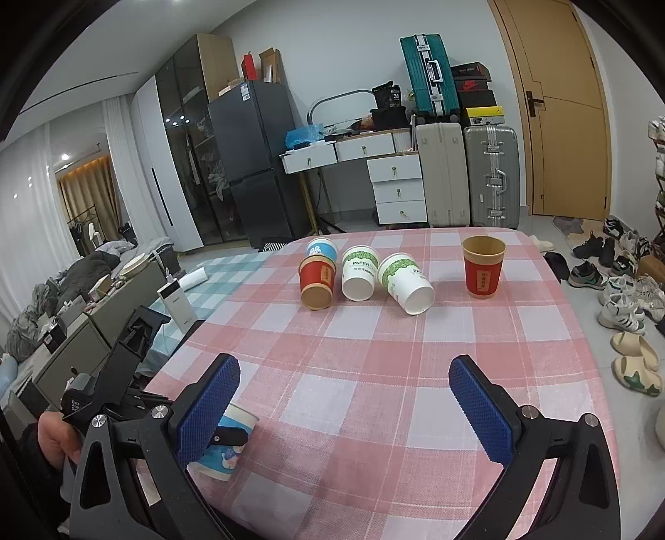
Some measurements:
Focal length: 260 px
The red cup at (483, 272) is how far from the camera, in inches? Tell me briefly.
The distance from the camera to the red cup at (483, 272) is 13.7 inches.
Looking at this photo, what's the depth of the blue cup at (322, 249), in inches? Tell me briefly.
The depth of the blue cup at (322, 249) is 21.0 inches.
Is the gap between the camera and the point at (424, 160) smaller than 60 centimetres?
No.
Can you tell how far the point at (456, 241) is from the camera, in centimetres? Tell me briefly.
Looking through the camera, the point at (456, 241) is about 56.8 centimetres away.
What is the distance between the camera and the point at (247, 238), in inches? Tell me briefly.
The camera is separated from the point at (247, 238) by 98.9 inches.
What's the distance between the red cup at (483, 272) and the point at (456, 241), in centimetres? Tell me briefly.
Going straight from the red cup at (483, 272) to the point at (456, 241) covers 24.6 centimetres.
